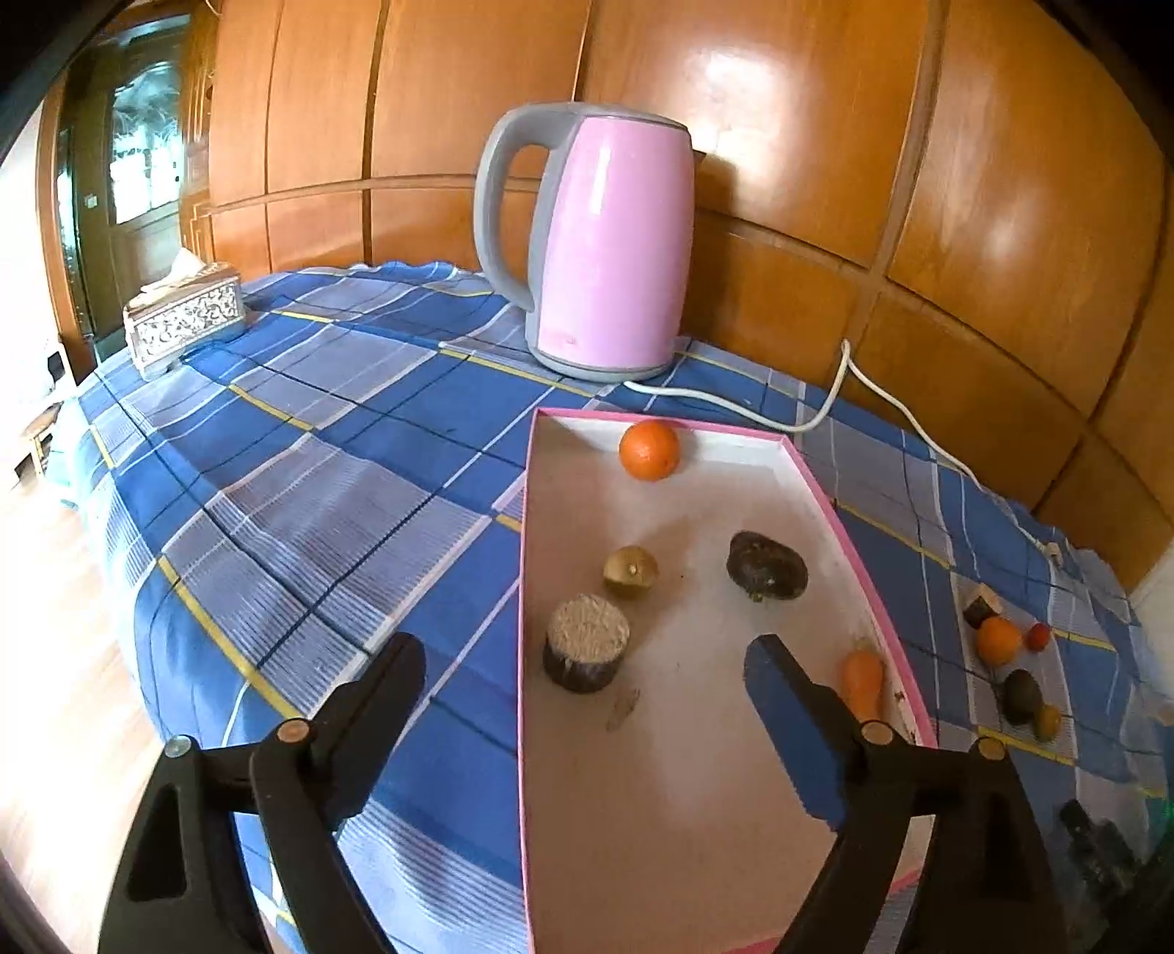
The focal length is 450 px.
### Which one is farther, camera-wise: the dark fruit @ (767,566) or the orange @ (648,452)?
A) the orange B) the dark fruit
A)

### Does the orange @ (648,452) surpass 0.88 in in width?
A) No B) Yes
B)

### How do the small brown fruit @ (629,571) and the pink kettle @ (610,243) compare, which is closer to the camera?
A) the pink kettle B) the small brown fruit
B)

